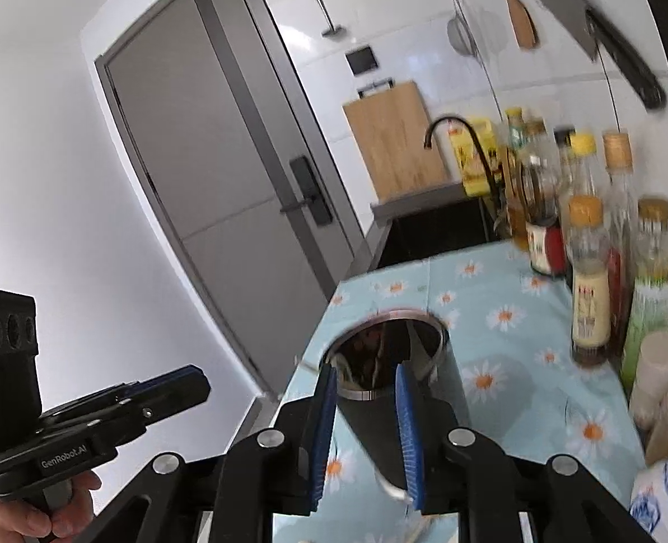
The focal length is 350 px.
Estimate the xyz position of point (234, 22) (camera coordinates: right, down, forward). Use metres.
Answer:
(-0.403, -0.960, 1.029)

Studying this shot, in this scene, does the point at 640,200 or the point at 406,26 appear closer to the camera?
the point at 640,200

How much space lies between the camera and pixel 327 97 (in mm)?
1090

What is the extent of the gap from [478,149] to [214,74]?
3.387 feet

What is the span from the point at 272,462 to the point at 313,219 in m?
1.303

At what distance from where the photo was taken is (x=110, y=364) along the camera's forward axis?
3.946ft

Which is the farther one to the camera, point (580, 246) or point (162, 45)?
point (162, 45)

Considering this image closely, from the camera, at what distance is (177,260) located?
5.325 ft

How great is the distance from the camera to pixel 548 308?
0.439m

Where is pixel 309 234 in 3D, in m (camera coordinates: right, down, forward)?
(-0.098, -0.148, 1.388)

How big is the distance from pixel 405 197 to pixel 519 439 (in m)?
0.978

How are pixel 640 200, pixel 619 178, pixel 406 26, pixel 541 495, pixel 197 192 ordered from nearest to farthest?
pixel 541 495 → pixel 640 200 → pixel 619 178 → pixel 406 26 → pixel 197 192

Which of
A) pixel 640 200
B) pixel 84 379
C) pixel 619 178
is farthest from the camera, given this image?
pixel 84 379

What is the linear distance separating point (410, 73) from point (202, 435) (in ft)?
6.012

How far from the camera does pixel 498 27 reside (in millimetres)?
552

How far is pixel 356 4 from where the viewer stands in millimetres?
898

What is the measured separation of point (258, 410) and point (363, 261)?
1.433 metres

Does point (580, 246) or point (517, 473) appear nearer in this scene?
point (517, 473)

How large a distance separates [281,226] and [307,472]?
4.500 ft

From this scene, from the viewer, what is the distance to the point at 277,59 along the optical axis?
42.12 inches

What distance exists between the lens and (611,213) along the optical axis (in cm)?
25.0

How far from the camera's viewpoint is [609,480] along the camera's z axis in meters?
0.189

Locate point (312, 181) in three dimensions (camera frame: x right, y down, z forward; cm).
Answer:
(-8.5, -33.7, 126.3)
